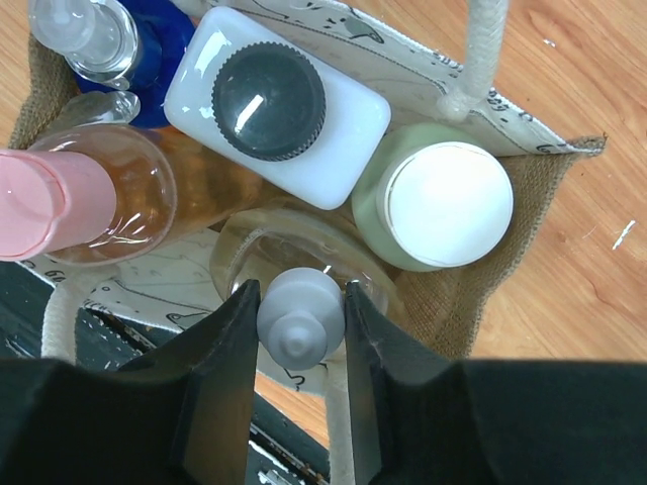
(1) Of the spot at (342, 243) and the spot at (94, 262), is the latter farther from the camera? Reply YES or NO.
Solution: NO.
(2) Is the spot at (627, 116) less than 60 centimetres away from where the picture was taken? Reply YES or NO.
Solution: YES.
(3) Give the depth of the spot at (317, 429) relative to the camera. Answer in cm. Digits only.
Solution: 33.6
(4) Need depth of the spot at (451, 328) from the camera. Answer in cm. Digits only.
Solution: 17.5
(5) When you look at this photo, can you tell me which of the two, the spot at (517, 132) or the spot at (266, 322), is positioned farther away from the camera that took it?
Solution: spot at (517, 132)
